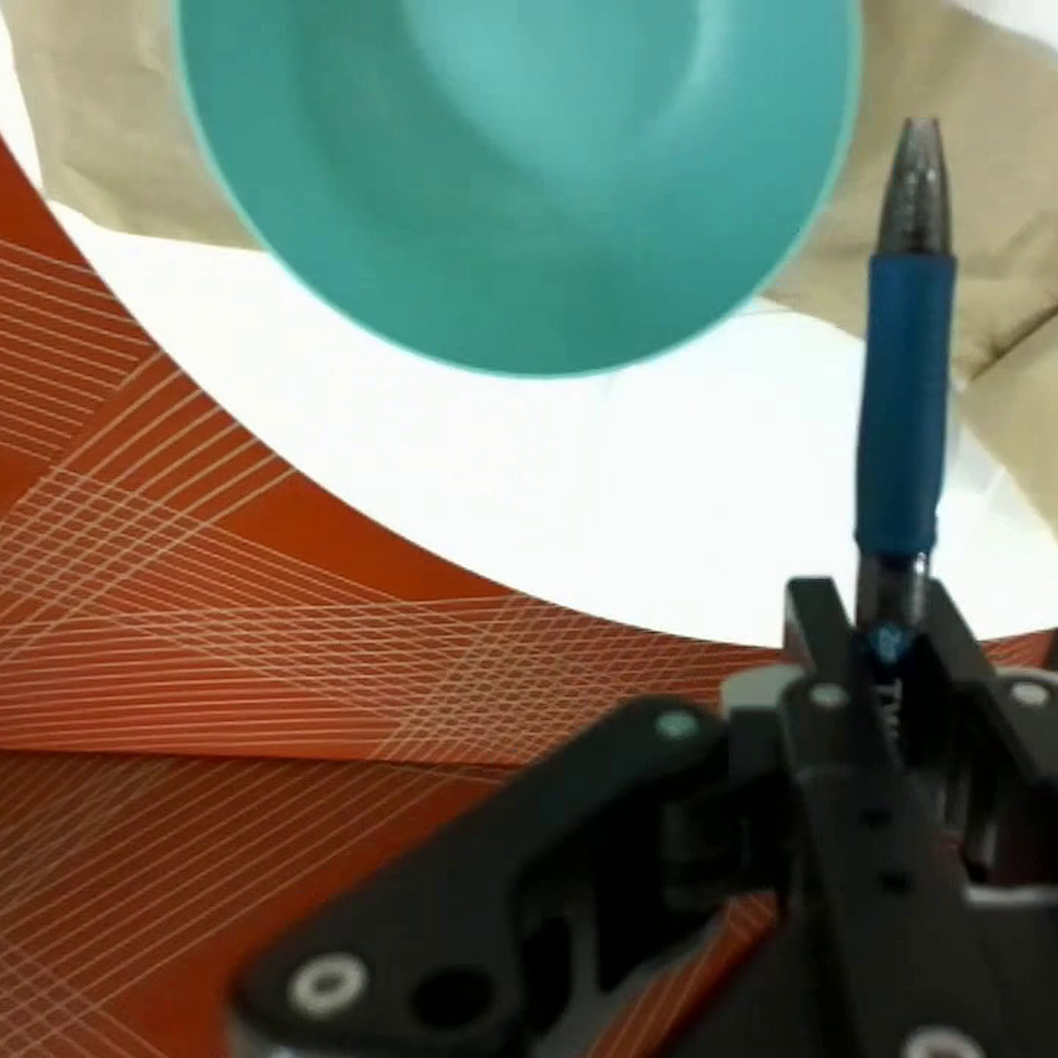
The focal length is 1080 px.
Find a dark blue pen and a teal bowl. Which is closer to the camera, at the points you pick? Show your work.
Dark blue pen: at (916, 266), depth ~ 13.6 cm
Teal bowl: at (531, 171), depth ~ 34.4 cm
Compare the depths: 13.6 < 34.4
Answer: dark blue pen
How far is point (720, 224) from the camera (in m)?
0.330
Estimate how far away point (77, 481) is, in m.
0.774
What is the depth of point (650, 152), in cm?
34.3
